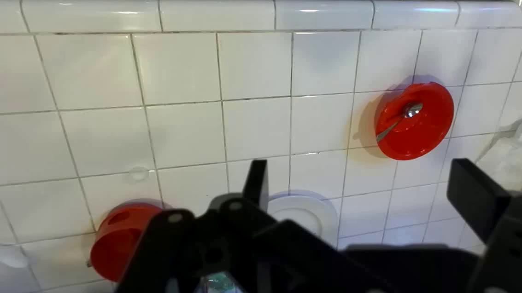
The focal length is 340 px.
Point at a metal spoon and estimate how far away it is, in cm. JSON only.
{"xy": [412, 109], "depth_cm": 58.9}
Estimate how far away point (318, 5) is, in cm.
49.6
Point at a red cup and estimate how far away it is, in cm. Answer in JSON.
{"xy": [123, 225], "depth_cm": 50.1}
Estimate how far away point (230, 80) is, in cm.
51.2
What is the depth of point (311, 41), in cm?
51.4
